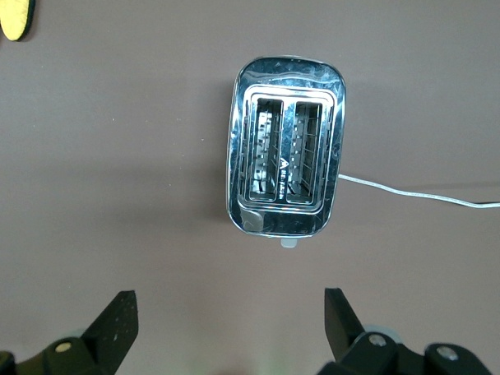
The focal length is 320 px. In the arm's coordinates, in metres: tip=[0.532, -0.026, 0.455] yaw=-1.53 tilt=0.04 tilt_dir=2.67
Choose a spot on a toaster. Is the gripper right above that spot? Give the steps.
Toaster: at (287, 145)
Where the gripper would land: (246, 190)
Offset right in the picture ≈ 0.057 m
Offset up in the picture ≈ 0.063 m
Picture right, in the arm's axes = (cos(yaw), sin(yaw)) = (cos(-1.53), sin(-1.53)) = (0.041, -0.999)
Picture up, in the arm's axes = (-sin(yaw), cos(yaw)) = (0.999, 0.041)
Move = offset right × picture right + offset up × picture up = 0.057 × (0.041, -0.999) + 0.063 × (0.999, 0.041) = (0.065, -0.054) m
Target = tip + move = (0.532, -0.026) + (0.065, -0.054) = (0.597, -0.080) m
Length of the move = √(0.065² + (-0.054)²) = 0.085 m
Lined up (within 0.02 m)? 0.085 ≥ 0.02, so no
